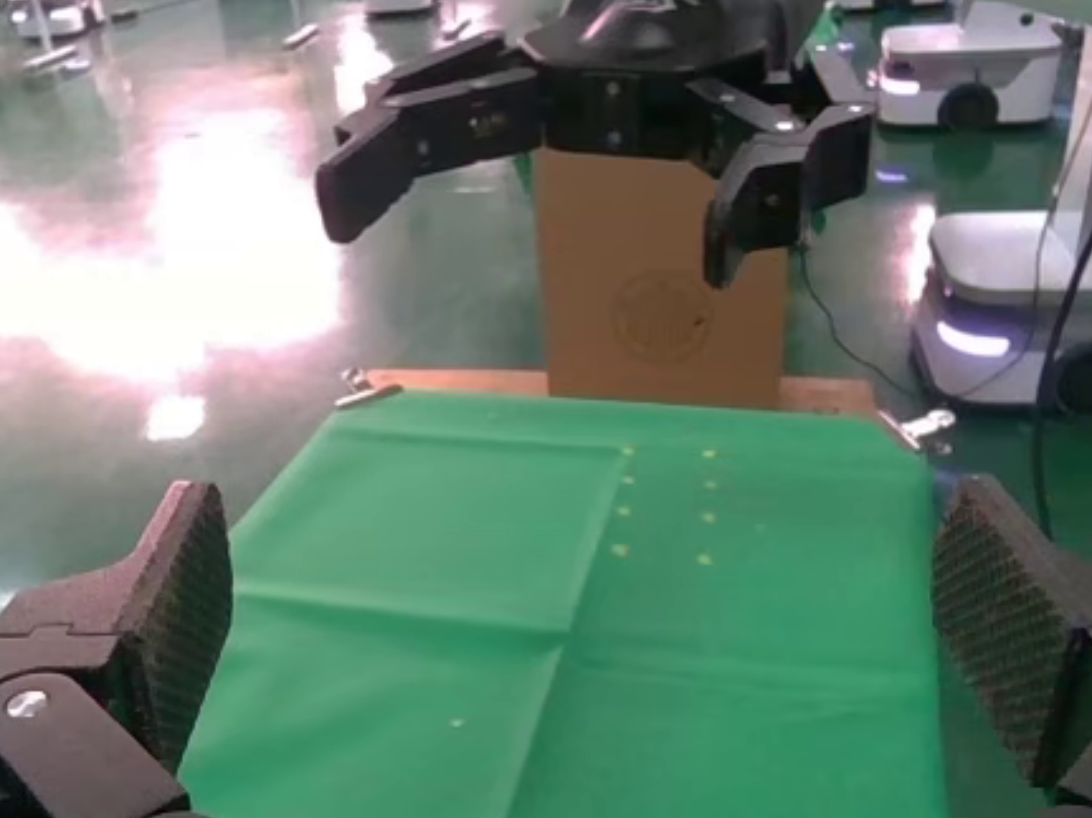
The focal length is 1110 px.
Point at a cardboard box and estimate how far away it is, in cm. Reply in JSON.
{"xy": [667, 340], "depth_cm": 188.3}
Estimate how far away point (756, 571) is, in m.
0.893
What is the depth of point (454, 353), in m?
2.804
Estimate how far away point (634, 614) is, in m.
0.854
